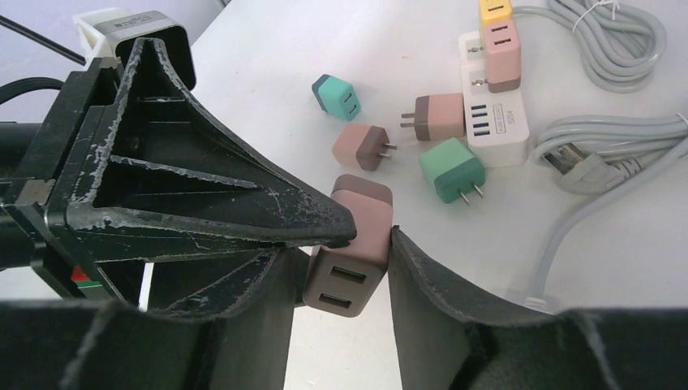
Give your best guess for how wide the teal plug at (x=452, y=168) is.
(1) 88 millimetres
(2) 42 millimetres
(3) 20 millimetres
(2)
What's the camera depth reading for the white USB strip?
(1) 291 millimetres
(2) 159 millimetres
(1)
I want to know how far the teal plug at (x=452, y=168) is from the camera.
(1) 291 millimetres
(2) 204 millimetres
(1)
